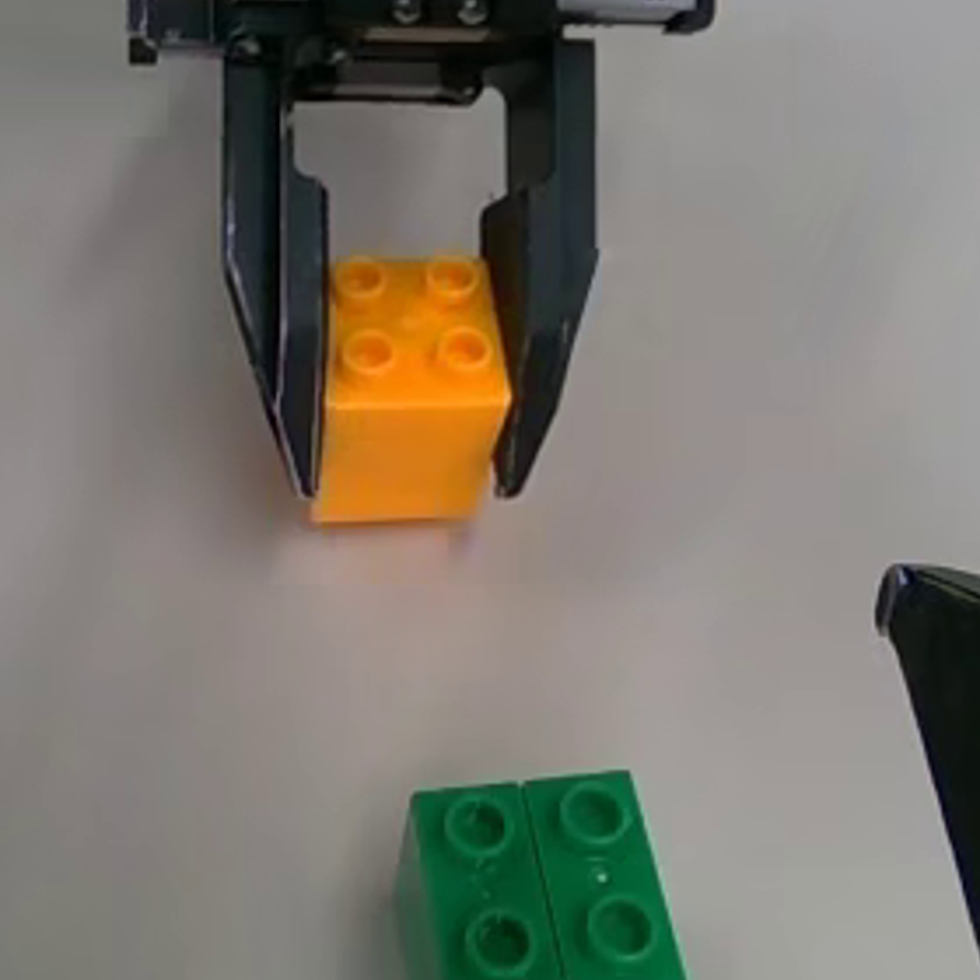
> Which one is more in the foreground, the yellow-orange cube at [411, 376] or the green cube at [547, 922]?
the green cube
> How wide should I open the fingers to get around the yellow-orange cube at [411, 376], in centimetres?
2.9 cm
